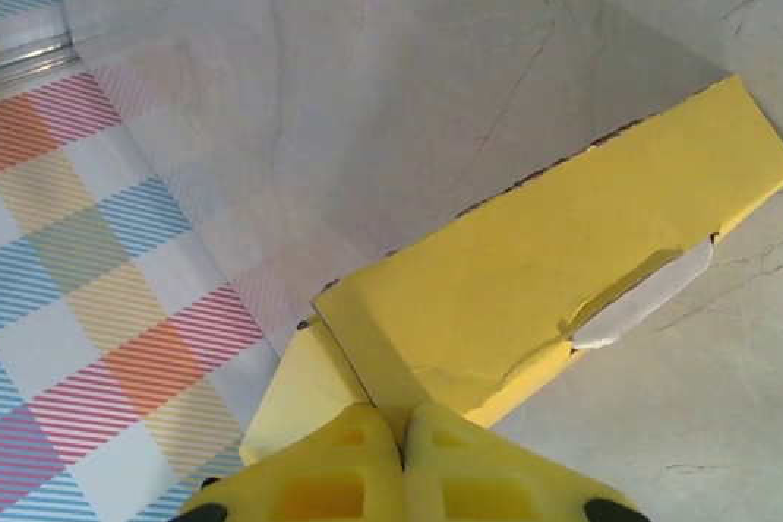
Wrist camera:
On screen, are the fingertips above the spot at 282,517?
yes

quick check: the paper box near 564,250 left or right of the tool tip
right

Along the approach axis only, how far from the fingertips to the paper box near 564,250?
2.9 centimeters

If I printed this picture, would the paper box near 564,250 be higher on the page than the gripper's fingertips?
yes

